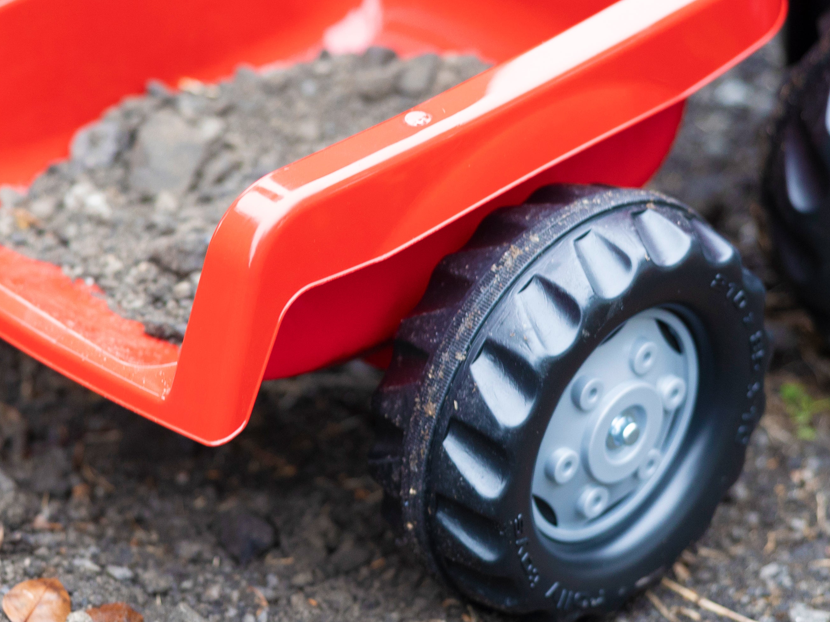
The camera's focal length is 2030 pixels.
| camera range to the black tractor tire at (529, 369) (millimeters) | 953 |
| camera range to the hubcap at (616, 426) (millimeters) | 1019 |
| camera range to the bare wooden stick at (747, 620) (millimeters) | 1076 |
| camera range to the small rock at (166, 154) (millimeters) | 1169 |
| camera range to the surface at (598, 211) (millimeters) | 986 |
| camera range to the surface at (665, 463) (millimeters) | 1061 |
